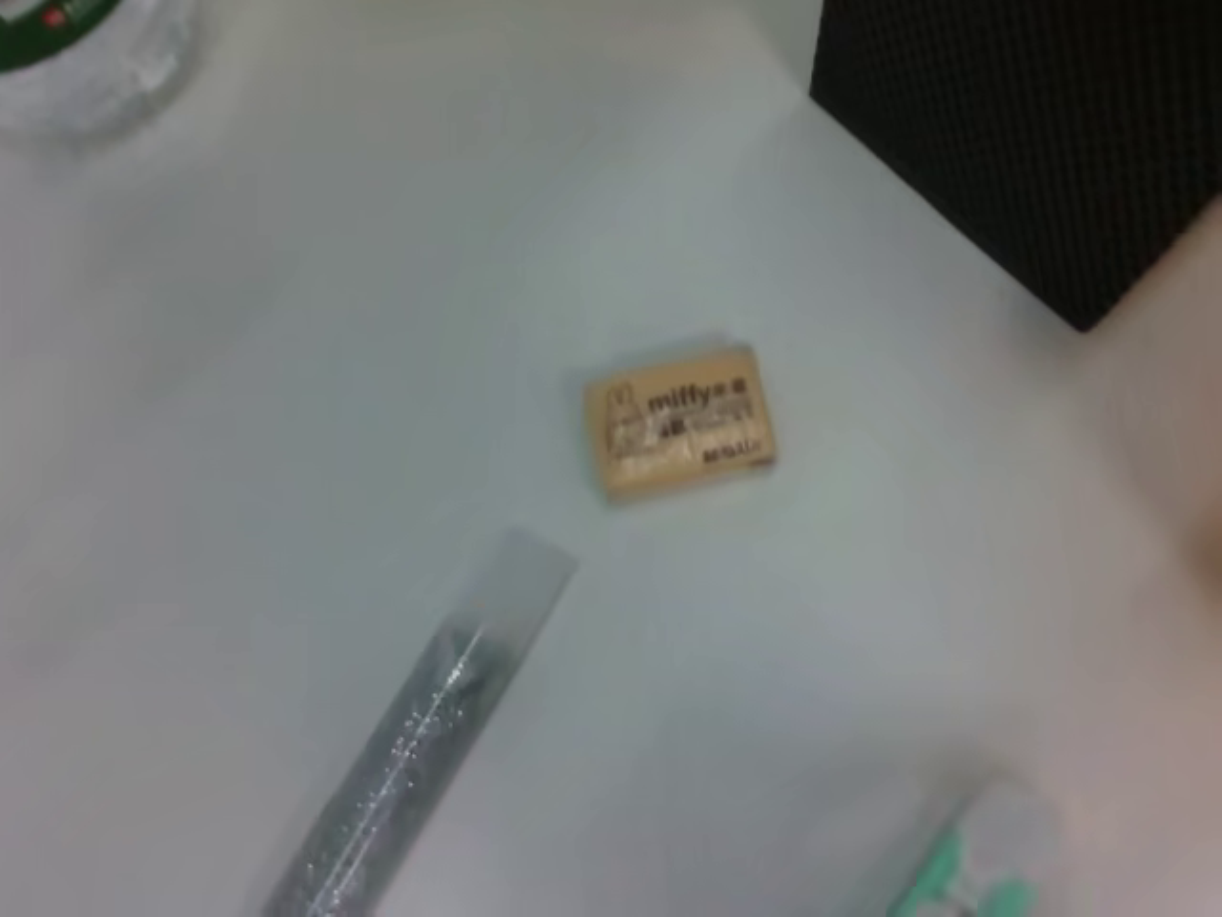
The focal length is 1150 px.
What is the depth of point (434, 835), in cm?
19.5
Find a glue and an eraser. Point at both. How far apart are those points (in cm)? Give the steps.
Glue: at (413, 746), depth ≈ 19.8 cm
Eraser: at (682, 421), depth ≈ 19.8 cm
Difference in the image plane ≈ 7.2 cm
Depth difference = 19.8 - 19.8 = 0.0 cm
Straight-line distance = √(difference in the image plane² + depth difference²) = √(7.2² + 0.0²) = 7.2 cm
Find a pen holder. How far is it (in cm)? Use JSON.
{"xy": [1032, 115], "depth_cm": 17.6}
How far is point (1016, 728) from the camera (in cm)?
19.4
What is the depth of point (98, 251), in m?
0.235
